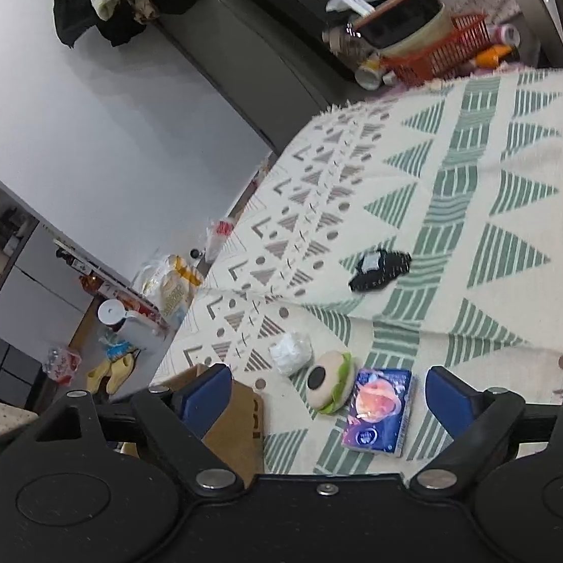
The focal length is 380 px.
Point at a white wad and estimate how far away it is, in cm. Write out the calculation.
Location: (289, 352)
Endpoints: (273, 361), (310, 343)
Size in the image = √((310 − 273)² + (361 − 343)²) = 41 px
Physical size ≈ 4.6 cm
Depth = focal length × physical size ÷ size in the image = 380 × 4.6 ÷ 41 = 42.6 cm
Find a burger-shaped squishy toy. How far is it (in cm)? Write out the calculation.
Location: (330, 381)
Endpoints: (322, 414), (336, 350)
Size in the image = √((336 − 322)² + (414 − 350)²) = 66 px
Physical size ≈ 6.2 cm
Depth = focal length × physical size ÷ size in the image = 380 × 6.2 ÷ 66 = 35.7 cm
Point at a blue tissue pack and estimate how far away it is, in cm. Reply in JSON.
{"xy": [380, 414], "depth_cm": 29.2}
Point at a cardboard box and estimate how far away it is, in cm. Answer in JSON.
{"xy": [236, 426], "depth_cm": 35.9}
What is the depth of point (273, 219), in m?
0.610
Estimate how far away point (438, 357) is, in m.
0.308
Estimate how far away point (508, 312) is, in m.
0.286
